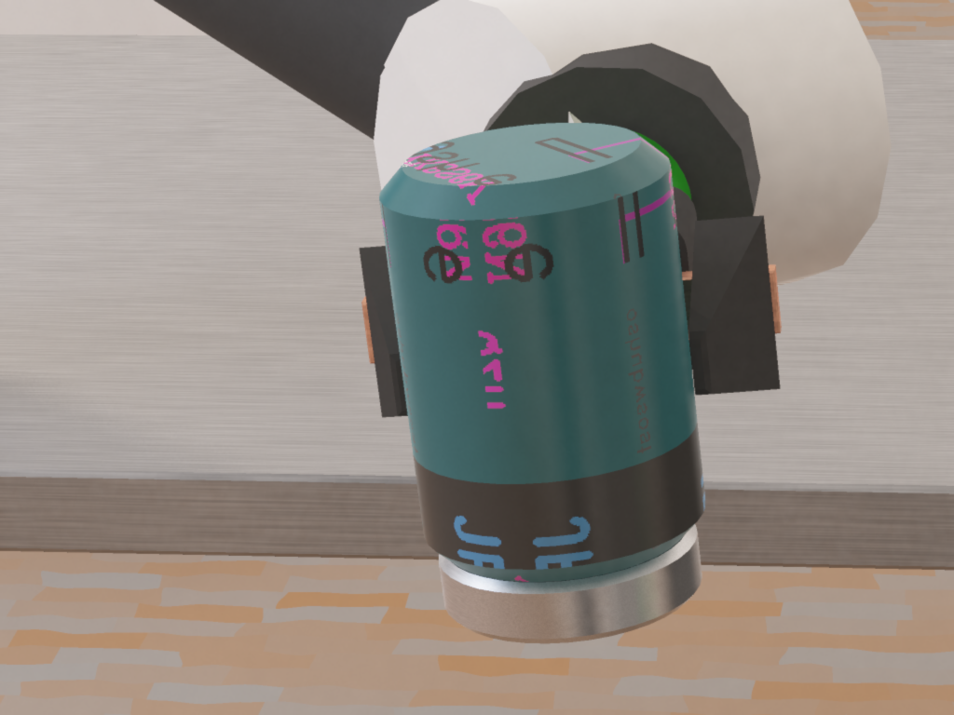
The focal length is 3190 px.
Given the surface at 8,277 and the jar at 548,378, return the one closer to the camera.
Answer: the jar at 548,378
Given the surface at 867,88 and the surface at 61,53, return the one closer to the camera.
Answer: the surface at 867,88
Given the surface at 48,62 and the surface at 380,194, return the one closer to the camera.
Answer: the surface at 380,194
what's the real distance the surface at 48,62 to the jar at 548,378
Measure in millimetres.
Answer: 969 millimeters
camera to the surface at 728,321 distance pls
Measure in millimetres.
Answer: 743 millimeters
